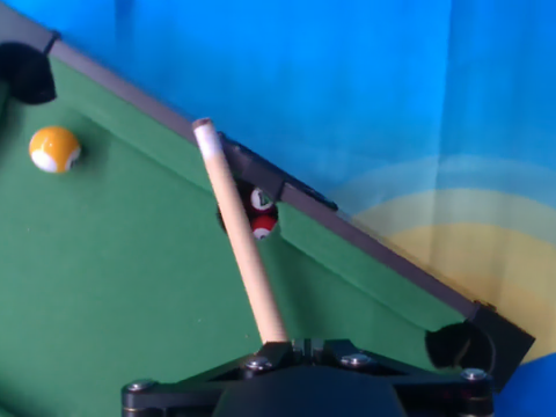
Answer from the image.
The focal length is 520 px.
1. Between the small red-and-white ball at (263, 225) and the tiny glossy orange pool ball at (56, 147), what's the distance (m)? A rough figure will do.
0.12
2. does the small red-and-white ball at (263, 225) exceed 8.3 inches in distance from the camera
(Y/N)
Y.
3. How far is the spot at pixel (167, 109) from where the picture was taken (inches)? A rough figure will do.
12
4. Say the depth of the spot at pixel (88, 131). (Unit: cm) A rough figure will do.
31
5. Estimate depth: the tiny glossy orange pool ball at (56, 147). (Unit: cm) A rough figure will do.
29
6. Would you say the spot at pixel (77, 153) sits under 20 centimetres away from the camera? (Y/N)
N.
